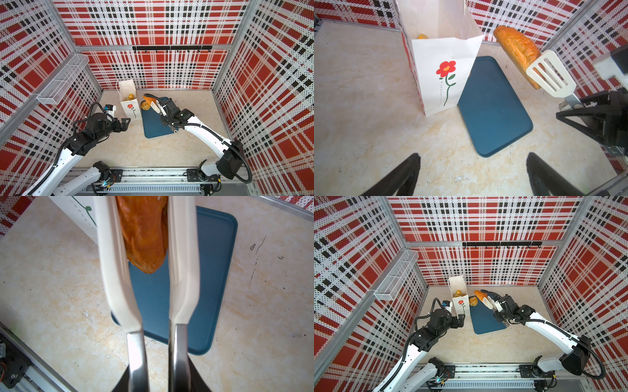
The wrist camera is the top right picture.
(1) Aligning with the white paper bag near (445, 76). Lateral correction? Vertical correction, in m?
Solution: 0.055 metres left; 0.021 metres up.
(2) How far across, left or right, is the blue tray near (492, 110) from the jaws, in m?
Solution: 0.079 metres right.
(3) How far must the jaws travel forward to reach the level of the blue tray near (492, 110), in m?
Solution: ~0.301 metres.
